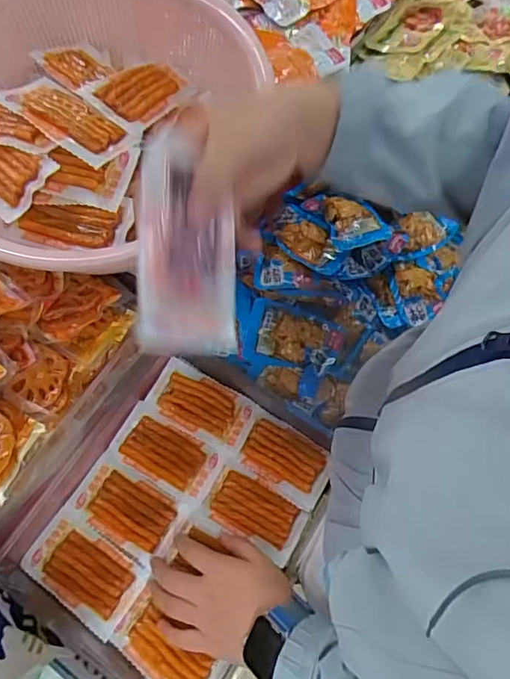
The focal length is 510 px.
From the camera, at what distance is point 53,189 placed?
1.483ft

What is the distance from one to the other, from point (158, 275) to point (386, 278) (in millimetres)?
371

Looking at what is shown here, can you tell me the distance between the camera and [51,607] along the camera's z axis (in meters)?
0.517

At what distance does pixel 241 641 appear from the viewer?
45.5 centimetres

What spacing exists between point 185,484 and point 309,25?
538 mm

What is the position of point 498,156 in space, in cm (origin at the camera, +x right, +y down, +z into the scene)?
(16.3, -12.4, 34.7)

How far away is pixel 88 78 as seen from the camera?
49.5 centimetres

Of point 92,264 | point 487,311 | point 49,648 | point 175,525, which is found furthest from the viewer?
point 175,525

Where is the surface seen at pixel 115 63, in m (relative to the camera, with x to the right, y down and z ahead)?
(-0.152, -0.302, 0.542)

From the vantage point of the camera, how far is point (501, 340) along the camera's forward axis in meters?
0.224

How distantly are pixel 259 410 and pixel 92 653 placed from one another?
28.8 cm

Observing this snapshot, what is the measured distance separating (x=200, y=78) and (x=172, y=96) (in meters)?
0.039

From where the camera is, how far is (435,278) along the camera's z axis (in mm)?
608

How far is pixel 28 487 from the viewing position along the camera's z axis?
530 mm

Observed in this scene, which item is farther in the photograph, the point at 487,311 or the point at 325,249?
the point at 325,249

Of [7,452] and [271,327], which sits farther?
[271,327]

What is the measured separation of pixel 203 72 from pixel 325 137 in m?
0.255

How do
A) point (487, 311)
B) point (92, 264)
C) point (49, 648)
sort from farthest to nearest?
1. point (49, 648)
2. point (92, 264)
3. point (487, 311)

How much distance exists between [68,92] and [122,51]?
0.323ft

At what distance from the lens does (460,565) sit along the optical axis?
208mm

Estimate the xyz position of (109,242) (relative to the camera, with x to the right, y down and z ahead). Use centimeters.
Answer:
(-12.9, -8.6, 44.6)

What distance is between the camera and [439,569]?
220 millimetres
